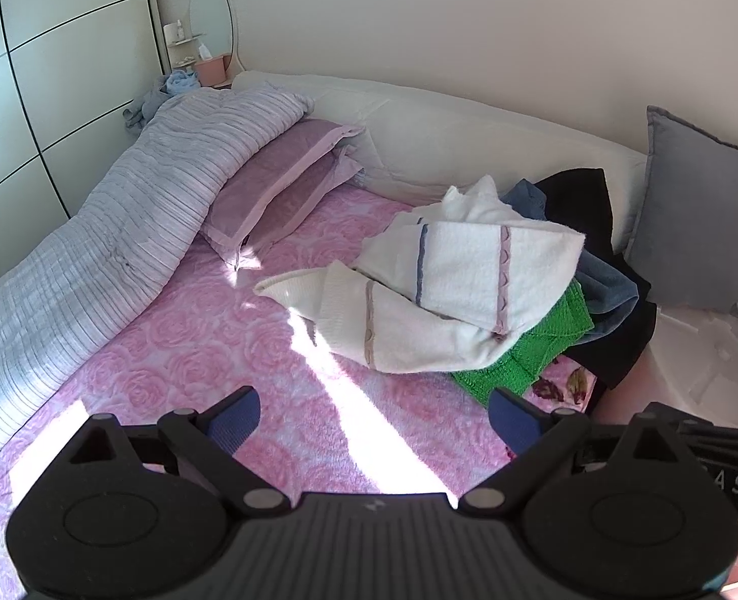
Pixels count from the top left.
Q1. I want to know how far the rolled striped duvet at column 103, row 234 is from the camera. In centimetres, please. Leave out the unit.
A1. 76.7

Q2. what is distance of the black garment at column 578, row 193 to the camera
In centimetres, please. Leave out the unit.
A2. 66.4

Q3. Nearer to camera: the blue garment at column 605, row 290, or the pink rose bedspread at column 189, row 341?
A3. blue garment

